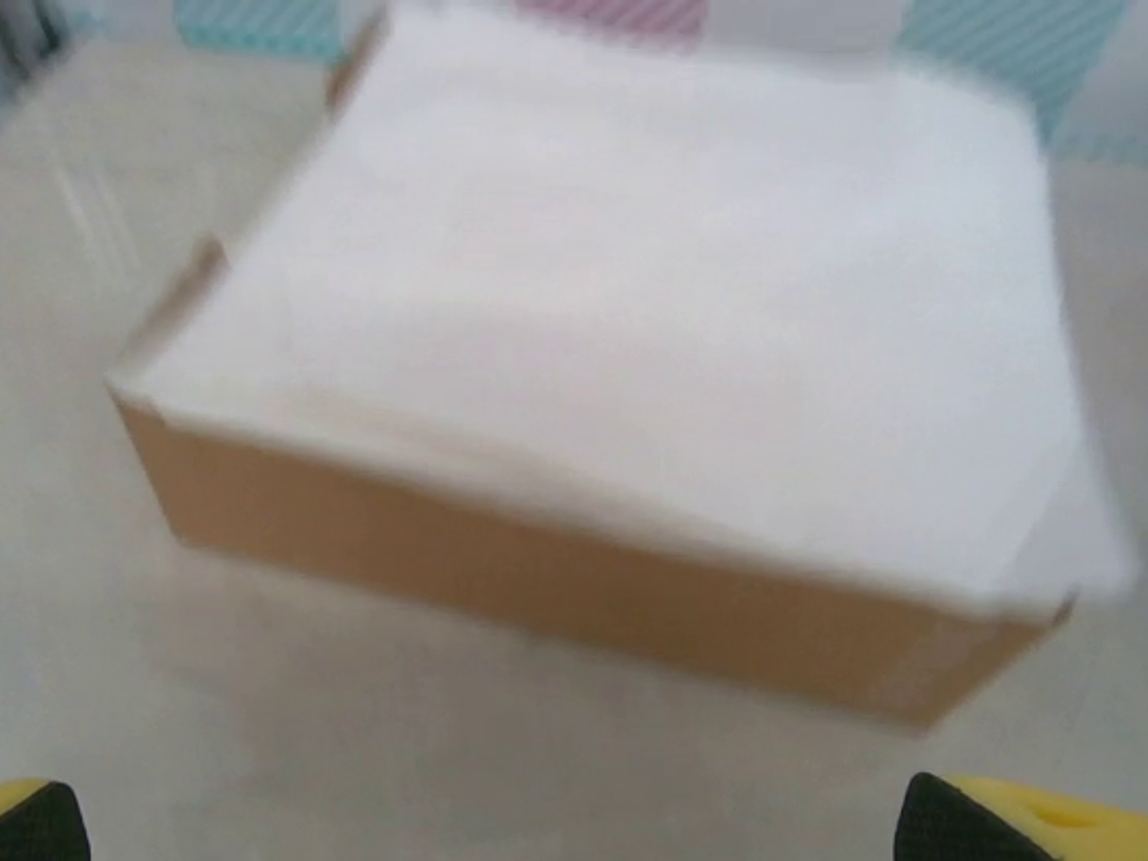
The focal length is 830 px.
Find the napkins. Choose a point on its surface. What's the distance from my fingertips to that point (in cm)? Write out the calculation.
Where the fingertips would meet: pixel (491, 822), depth ≈ 9.3 cm
Napkins: pixel (665, 296), depth ≈ 20.2 cm
Ahead = object depth − fingertip depth = 20.2 − 9.3 = 10.9 cm
Right of the fingertips ≈ 4.4 cm
Down from the fingertips ≈ -8.7 cm
Distance = √(ahead² + right² + down²) = √(10.9² + 4.4² + (-8.7)²) = 14.6 cm
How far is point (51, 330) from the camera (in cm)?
27.5
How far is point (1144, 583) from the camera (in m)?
0.232
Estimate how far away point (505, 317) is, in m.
0.195
